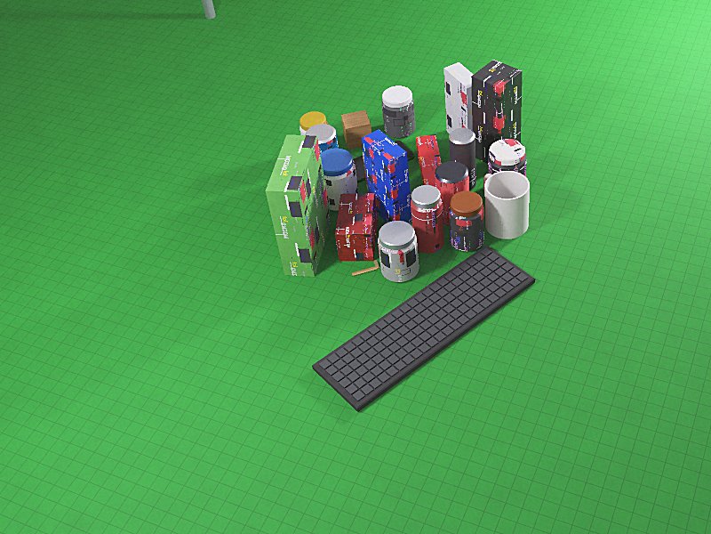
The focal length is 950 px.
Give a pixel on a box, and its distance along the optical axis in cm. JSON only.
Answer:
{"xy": [356, 227], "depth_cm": 185.2}

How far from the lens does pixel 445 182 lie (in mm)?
1852

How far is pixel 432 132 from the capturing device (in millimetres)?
2158

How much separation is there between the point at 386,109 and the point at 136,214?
1.941 feet

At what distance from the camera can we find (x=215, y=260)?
6.361 feet

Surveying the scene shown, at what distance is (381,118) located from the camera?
7.259 feet

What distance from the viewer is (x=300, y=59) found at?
2.424m

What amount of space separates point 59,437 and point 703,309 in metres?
1.165

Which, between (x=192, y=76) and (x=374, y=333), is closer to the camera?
(x=374, y=333)

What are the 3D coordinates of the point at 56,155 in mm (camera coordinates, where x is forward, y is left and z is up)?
(2248, 705, 263)

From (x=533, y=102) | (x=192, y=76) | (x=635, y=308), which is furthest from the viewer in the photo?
(x=192, y=76)

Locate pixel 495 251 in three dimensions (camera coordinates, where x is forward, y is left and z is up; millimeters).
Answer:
(1852, -272, 30)

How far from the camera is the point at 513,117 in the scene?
78.06 inches

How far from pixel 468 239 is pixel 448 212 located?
8.6 centimetres

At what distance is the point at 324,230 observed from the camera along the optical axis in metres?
1.935

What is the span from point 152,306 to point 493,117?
30.99 inches

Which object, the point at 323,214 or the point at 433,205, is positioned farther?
the point at 323,214

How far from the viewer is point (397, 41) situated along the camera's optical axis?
2.434 meters
